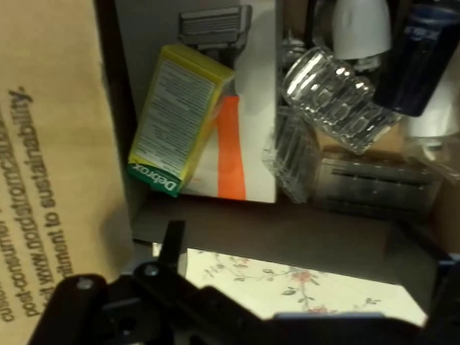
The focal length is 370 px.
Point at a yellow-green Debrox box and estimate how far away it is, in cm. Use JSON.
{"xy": [190, 80], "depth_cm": 24.2}
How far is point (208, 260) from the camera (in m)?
0.364
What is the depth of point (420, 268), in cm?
13.4
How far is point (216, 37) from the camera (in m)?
0.249
